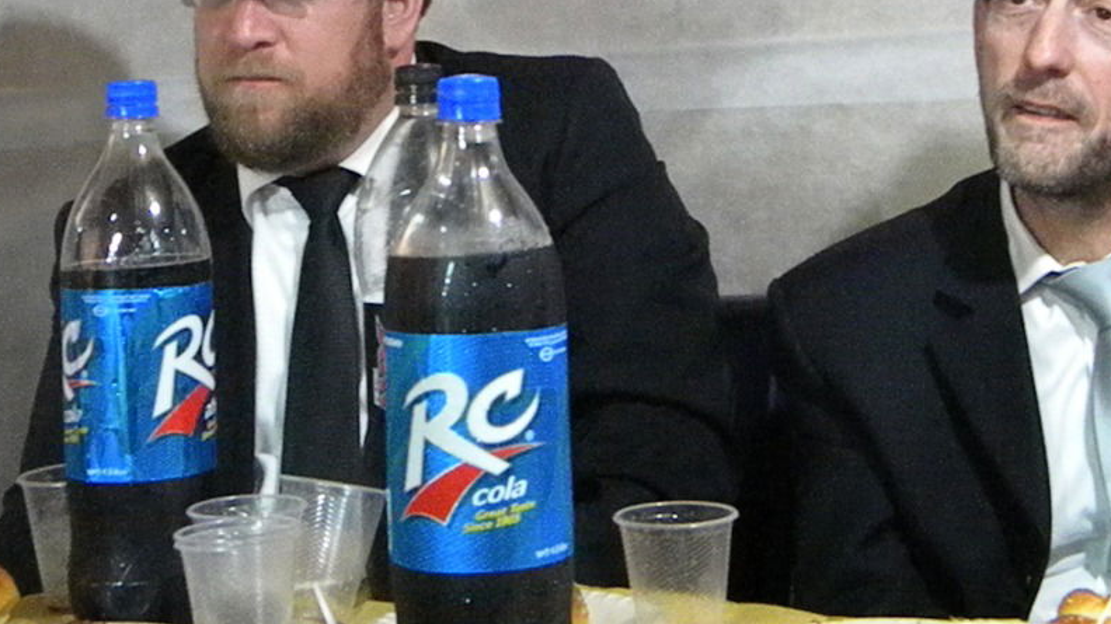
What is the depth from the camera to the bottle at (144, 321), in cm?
137.6
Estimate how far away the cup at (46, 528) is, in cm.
144.3
